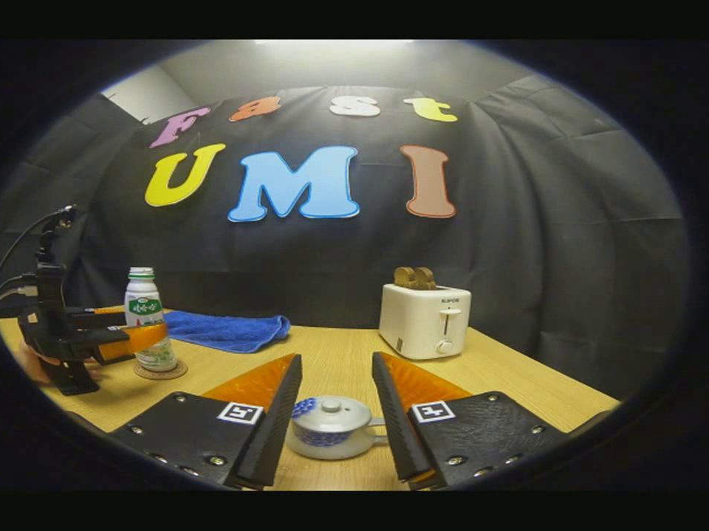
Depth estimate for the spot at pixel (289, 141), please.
approximately 58.6 cm
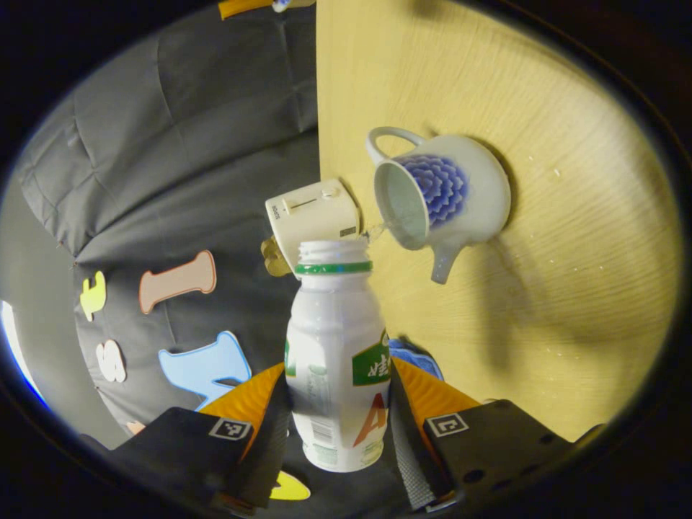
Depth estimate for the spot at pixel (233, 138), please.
approximately 57.6 cm
